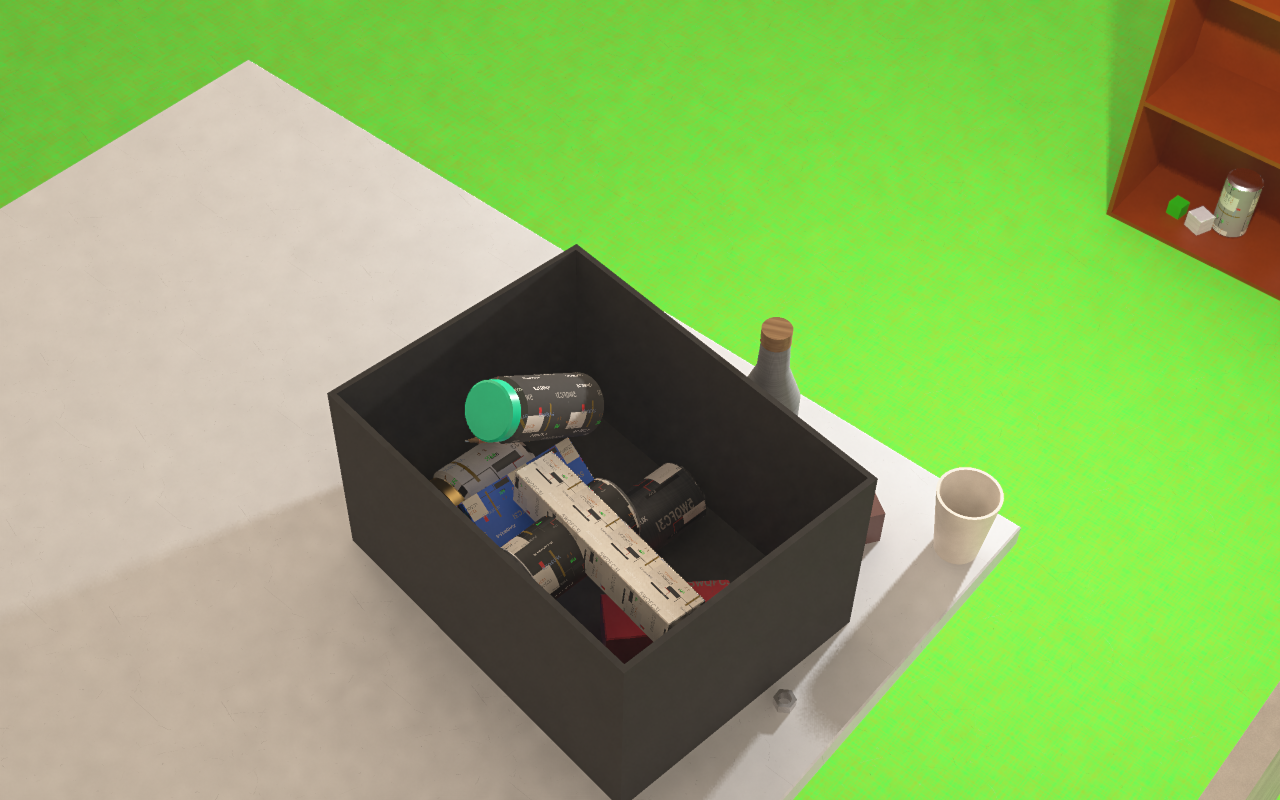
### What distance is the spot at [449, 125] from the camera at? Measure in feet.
11.2

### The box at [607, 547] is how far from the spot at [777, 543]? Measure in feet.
0.8

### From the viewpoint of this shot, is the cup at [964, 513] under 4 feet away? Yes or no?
no

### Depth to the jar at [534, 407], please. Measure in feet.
4.9

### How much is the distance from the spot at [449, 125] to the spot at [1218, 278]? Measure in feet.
5.0

